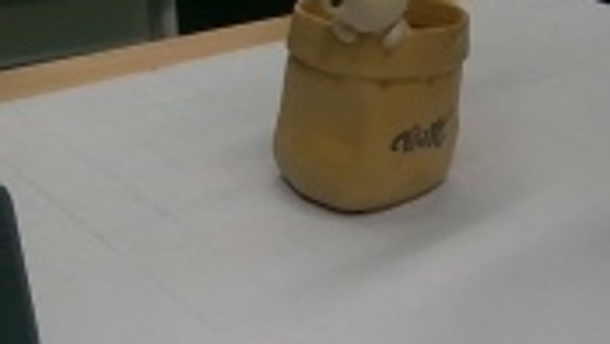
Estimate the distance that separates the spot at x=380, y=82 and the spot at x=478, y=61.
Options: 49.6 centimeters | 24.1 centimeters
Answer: 24.1 centimeters
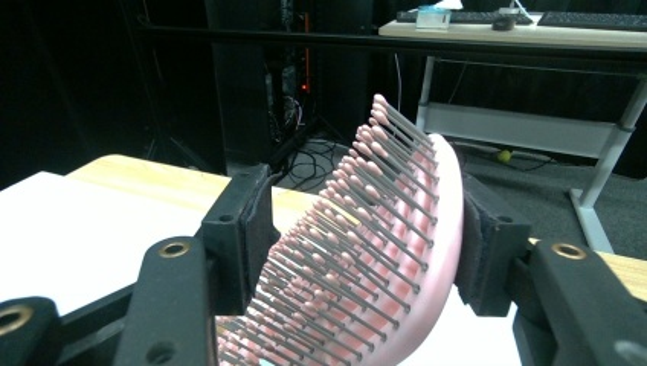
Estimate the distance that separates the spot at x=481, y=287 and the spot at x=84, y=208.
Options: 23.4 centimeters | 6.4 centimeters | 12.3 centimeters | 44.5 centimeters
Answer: 44.5 centimeters
